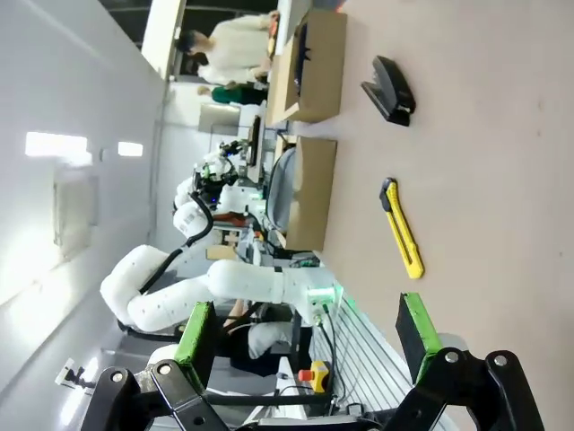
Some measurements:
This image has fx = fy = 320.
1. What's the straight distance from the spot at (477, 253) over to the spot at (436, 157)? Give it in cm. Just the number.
12.1
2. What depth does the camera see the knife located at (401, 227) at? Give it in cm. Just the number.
38.0
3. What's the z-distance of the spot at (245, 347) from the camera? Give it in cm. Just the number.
278.5
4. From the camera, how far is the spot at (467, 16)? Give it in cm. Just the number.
25.3
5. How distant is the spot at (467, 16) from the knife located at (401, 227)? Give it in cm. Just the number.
25.9
